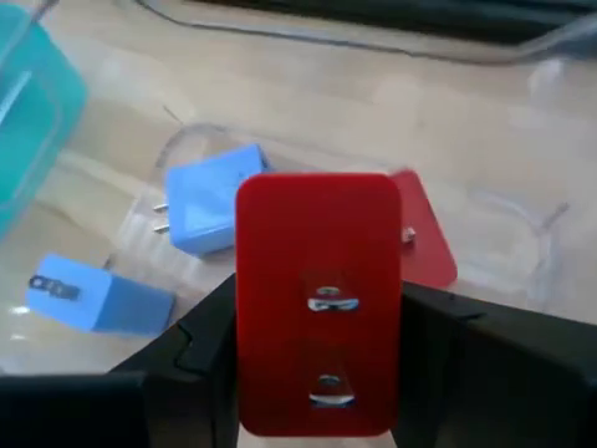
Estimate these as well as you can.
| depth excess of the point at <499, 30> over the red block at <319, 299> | 15.4 centimeters |
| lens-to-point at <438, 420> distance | 6.5 centimeters |
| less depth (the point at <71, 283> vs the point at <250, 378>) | the point at <250, 378> |
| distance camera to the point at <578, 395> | 3.9 centimeters |
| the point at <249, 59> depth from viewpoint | 27.2 centimeters |
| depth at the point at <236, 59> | 27.5 centimeters |
